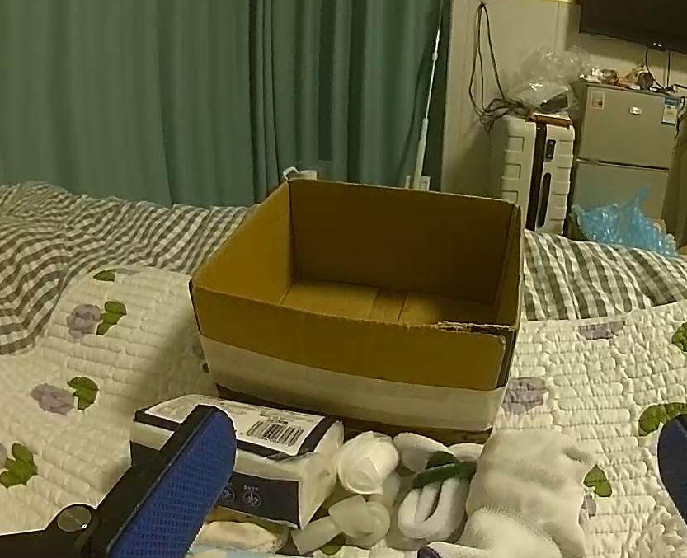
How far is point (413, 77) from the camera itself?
2.15 metres

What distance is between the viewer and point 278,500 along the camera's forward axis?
0.844 feet

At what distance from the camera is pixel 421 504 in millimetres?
284

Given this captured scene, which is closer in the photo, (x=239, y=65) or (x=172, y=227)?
(x=172, y=227)

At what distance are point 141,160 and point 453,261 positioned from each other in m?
1.37

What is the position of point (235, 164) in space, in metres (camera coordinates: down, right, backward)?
(-0.506, -0.500, -2.229)

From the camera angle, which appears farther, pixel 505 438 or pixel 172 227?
pixel 172 227

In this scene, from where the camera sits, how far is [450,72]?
2.05 meters

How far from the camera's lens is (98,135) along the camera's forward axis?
131.3 cm

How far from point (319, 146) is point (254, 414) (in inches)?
85.25

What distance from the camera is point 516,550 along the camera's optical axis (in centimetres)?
22.0

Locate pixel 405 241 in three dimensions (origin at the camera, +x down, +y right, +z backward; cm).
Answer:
(-3.4, 5.7, -47.0)

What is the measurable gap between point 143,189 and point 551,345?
147.8cm

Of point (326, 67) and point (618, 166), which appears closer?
point (618, 166)

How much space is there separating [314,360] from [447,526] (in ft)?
0.43

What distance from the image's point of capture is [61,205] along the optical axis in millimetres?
770

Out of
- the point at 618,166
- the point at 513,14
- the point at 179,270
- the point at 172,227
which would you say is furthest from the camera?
the point at 513,14

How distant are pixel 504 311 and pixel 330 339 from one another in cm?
13.7

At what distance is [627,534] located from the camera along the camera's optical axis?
251mm

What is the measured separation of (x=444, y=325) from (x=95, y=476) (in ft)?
0.88

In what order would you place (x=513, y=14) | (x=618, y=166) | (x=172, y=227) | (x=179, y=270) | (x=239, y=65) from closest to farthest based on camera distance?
(x=179, y=270), (x=172, y=227), (x=618, y=166), (x=513, y=14), (x=239, y=65)

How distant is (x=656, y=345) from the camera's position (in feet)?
1.24

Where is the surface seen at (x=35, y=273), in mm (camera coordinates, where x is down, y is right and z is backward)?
(-4, -363, -516)
